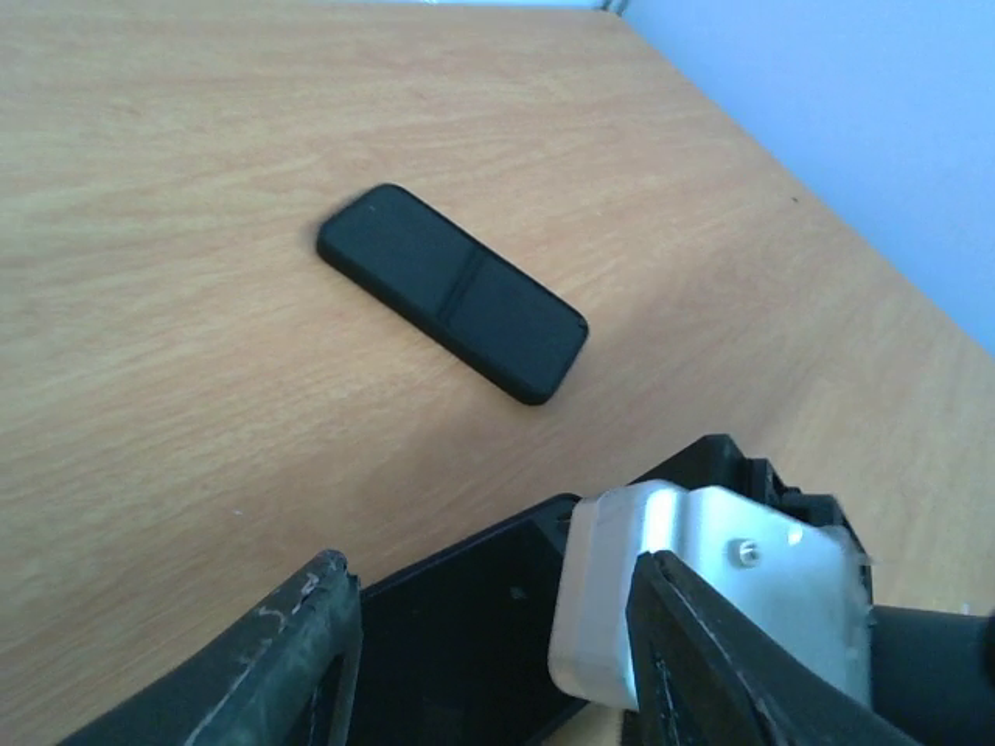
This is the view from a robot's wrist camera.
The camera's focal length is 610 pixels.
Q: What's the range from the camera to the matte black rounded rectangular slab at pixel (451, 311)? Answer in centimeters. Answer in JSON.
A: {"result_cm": 32.5}
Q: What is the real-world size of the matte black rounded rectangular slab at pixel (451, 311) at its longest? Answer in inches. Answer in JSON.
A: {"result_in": 6.0}
